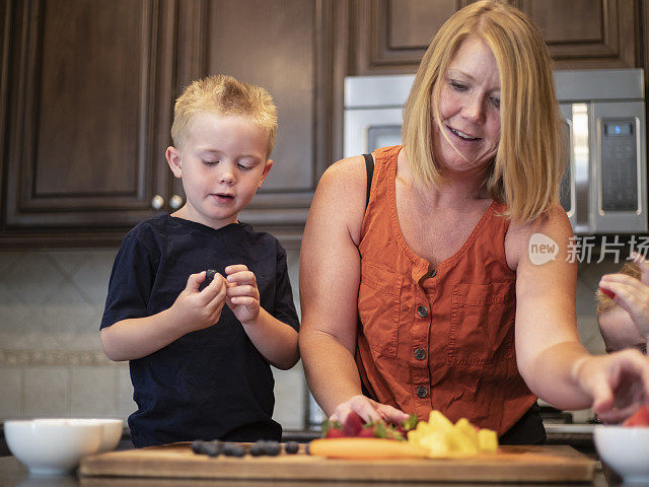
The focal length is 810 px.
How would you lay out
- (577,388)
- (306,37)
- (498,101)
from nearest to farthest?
(577,388)
(498,101)
(306,37)

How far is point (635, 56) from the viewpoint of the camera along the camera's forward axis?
240 centimetres

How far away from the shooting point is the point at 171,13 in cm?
262

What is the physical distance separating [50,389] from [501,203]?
216 centimetres

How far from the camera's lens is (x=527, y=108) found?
1201mm

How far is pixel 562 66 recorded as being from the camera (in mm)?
2406

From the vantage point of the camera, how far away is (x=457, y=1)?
8.13ft

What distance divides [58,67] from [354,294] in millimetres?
1783

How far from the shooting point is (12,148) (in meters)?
2.70

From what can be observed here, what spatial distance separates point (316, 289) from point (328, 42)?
1417 mm

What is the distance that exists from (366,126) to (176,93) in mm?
630

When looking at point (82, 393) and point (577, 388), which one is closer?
point (577, 388)

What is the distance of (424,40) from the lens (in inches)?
97.7

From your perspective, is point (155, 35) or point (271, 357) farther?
point (155, 35)

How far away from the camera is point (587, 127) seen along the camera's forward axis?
2.35 m

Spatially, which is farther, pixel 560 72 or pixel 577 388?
pixel 560 72

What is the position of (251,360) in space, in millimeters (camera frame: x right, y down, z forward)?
(-113, 183, 1269)

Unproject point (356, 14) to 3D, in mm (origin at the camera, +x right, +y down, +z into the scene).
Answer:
(100, -714, 2531)

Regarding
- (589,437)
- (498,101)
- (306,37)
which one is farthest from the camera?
(306,37)

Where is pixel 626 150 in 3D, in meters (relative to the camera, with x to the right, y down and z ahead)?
(0.88, -0.27, 2.33)

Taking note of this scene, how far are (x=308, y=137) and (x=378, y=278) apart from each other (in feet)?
4.21

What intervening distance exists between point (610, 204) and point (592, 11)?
1.95ft

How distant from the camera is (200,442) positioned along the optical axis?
2.88 ft
